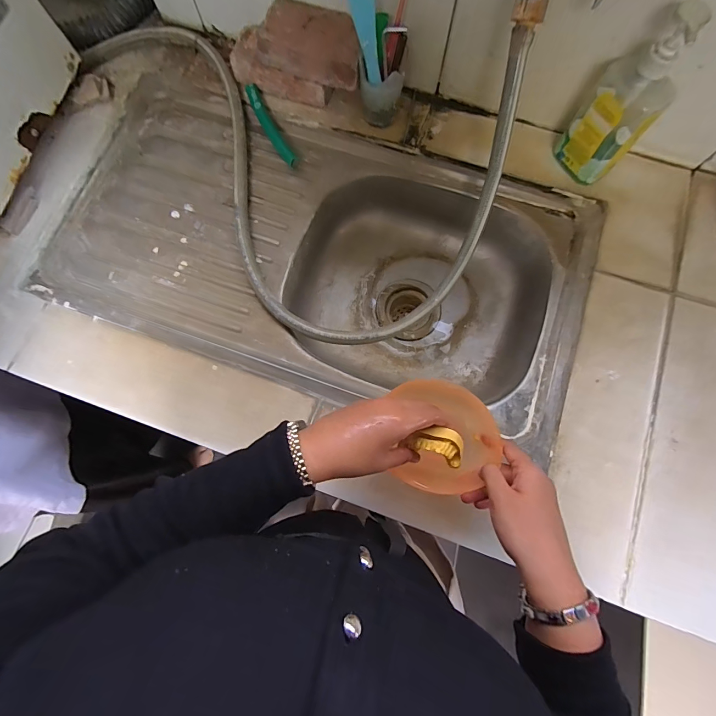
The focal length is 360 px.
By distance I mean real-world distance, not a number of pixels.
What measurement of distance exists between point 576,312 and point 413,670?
17.92 inches

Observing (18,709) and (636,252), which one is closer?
(18,709)

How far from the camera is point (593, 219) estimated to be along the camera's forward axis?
1.694 feet

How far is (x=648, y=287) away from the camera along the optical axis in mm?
487

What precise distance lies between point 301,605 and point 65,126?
71.2 cm

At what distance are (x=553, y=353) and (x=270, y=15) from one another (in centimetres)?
60.0

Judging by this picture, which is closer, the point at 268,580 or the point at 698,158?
the point at 268,580

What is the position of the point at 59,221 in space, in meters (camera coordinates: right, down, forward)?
(-0.427, -0.196, 0.521)

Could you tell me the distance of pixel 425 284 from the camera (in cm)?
62.5

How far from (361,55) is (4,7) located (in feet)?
1.406

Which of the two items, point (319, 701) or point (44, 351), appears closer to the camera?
point (319, 701)

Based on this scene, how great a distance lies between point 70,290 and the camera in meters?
0.493

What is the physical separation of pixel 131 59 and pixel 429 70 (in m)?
0.469

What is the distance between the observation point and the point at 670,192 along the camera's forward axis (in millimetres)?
519

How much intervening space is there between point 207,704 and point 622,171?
722mm

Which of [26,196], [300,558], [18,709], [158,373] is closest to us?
[18,709]

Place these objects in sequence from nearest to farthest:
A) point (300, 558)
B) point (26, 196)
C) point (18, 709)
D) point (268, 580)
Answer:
point (18, 709), point (268, 580), point (300, 558), point (26, 196)

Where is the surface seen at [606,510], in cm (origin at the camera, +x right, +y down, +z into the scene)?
(29.2, 17.9, 42.8)

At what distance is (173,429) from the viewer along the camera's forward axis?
436 mm

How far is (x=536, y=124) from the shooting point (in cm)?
55.0

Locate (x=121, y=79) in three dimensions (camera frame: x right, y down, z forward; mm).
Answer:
(-371, -436, 570)

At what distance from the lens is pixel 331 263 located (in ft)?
2.035

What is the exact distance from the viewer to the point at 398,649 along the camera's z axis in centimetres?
18.1
